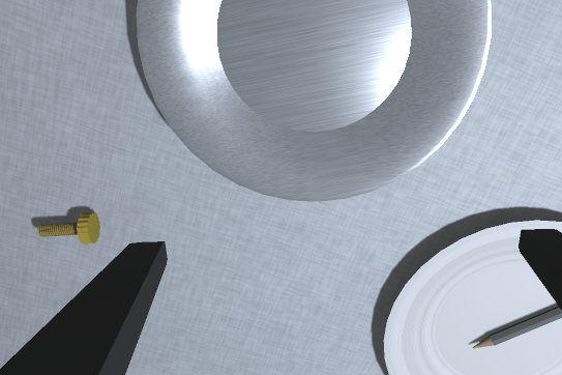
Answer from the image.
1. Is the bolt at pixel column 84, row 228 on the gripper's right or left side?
Left
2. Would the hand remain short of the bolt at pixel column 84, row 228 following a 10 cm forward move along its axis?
Yes
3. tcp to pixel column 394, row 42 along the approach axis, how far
25.9 cm
